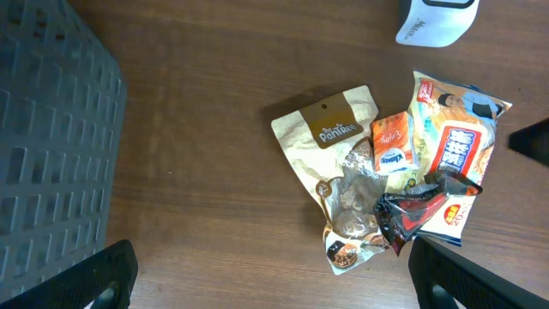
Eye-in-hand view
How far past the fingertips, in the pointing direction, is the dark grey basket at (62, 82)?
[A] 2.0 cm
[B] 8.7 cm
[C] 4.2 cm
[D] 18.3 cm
[D] 18.3 cm
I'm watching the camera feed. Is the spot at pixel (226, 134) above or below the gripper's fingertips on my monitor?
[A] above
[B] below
[A] above
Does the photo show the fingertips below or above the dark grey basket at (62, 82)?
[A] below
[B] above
[A] below
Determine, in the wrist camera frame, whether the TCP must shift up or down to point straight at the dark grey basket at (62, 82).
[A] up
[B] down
[A] up
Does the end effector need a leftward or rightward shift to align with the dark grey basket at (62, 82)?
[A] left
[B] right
[A] left
